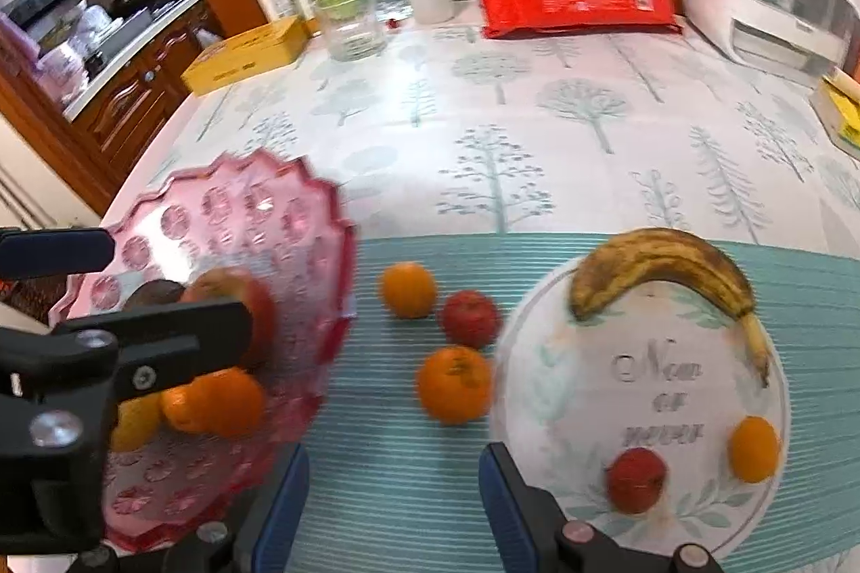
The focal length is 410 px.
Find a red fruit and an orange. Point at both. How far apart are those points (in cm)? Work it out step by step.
Red fruit: pixel (470, 318), depth: about 22.1 cm
Orange: pixel (455, 385), depth: about 19.9 cm
Difference in the image plane: about 3.6 cm
Depth difference = 22.1 - 19.9 = 2.2 cm
Total distance = sqrt(difference in the image plane^2 + depth difference^2) = sqrt(3.6^2 + 2.2^2) = 4.2 cm
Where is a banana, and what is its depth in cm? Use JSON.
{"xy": [663, 268], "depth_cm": 20.8}
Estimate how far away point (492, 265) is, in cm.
26.1
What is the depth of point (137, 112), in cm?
111.7
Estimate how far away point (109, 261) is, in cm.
14.3
